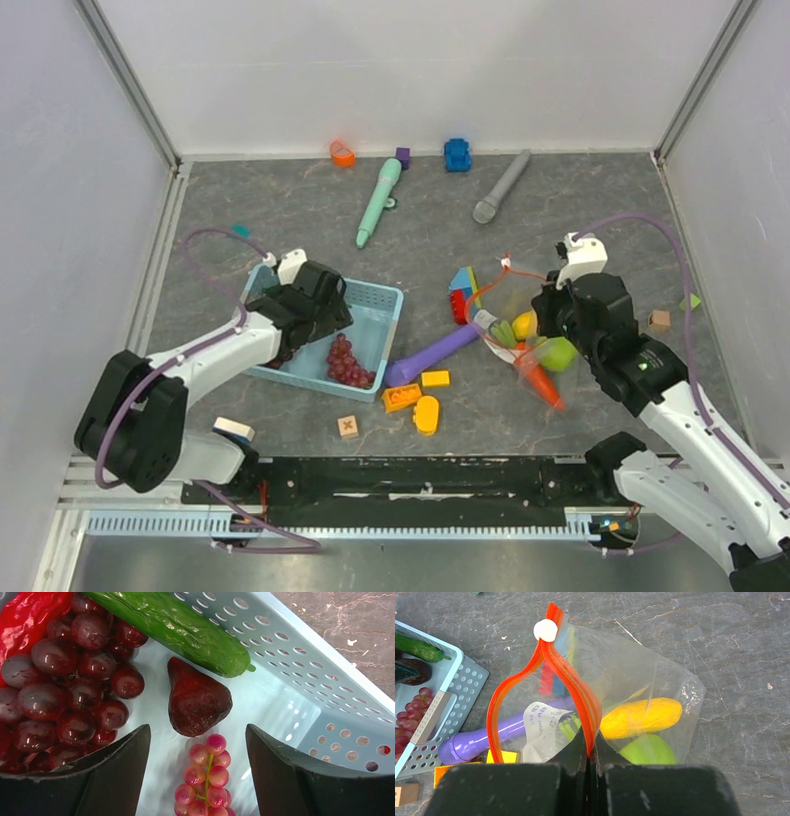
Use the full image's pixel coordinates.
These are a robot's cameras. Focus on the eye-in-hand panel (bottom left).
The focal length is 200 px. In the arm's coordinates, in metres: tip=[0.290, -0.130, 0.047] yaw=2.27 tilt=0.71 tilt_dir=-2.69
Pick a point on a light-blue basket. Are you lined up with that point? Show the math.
Light-blue basket: at (299, 662)
Where the gripper would land if lowered straight down: (198, 729)
Error right in the picture ≈ 0.065 m
Error up in the picture ≈ 0.048 m
Picture right, in the arm's axes = (cos(yaw), sin(yaw)) = (cos(2.27), sin(2.27)) = (-0.644, 0.765)
Picture up, in the arm's axes = (-sin(yaw), cos(yaw)) = (-0.765, -0.644)
Move = error right × picture right + error up × picture up = 0.065 × (-0.644, 0.765) + 0.048 × (-0.765, -0.644) = (-0.079, 0.019) m
Target = tip + move = (0.290, -0.130) + (-0.079, 0.019) = (0.211, -0.111) m
Length of the move = √((-0.079)² + 0.019²) = 0.081 m
Lined up (within 0.02 m)? 0.081 ≥ 0.02, so no
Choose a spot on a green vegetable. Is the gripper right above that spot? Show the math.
Green vegetable: at (181, 627)
Where the gripper would land if lowered straight down: (198, 729)
Error right in the picture ≈ -0.013 m
Error up in the picture ≈ 0.068 m
Picture right, in the arm's axes = (cos(yaw), sin(yaw)) = (cos(2.27), sin(2.27)) = (-0.644, 0.765)
Picture up, in the arm's axes = (-sin(yaw), cos(yaw)) = (-0.765, -0.644)
Move = error right × picture right + error up × picture up = -0.013 × (-0.644, 0.765) + 0.068 × (-0.765, -0.644) = (-0.044, -0.054) m
Target = tip + move = (0.290, -0.130) + (-0.044, -0.054) = (0.246, -0.184) m
Length of the move = √((-0.044)² + (-0.054)²) = 0.070 m
Lined up (within 0.02 m)? 0.070 ≥ 0.02, so no
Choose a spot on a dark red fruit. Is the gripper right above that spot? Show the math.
Dark red fruit: at (197, 701)
Where the gripper would land if lowered straight down: (198, 729)
Error right in the picture ≈ -0.003 m
Error up in the picture ≈ 0.024 m
Picture right, in the arm's axes = (cos(yaw), sin(yaw)) = (cos(2.27), sin(2.27)) = (-0.644, 0.765)
Picture up, in the arm's axes = (-sin(yaw), cos(yaw)) = (-0.765, -0.644)
Move = error right × picture right + error up × picture up = -0.003 × (-0.644, 0.765) + 0.024 × (-0.765, -0.644) = (-0.016, -0.018) m
Target = tip + move = (0.290, -0.130) + (-0.016, -0.018) = (0.274, -0.148) m
Length of the move = √((-0.016)² + (-0.018)²) = 0.024 m
Lined up (within 0.02 m)? 0.024 ≥ 0.02, so no
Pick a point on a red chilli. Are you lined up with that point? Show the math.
Red chilli: at (28, 620)
Where the gripper would land if lowered straight down: (198, 729)
Error right in the picture ≈ -0.101 m
Error up in the picture ≈ 0.074 m
Picture right, in the arm's axes = (cos(yaw), sin(yaw)) = (cos(2.27), sin(2.27)) = (-0.644, 0.765)
Picture up, in the arm's axes = (-sin(yaw), cos(yaw)) = (-0.765, -0.644)
Move = error right × picture right + error up × picture up = -0.101 × (-0.644, 0.765) + 0.074 × (-0.765, -0.644) = (0.008, -0.125) m
Target = tip + move = (0.290, -0.130) + (0.008, -0.125) = (0.298, -0.255) m
Length of the move = √(0.008² + (-0.125)²) = 0.125 m
Lined up (within 0.02 m)? 0.125 ≥ 0.02, so no
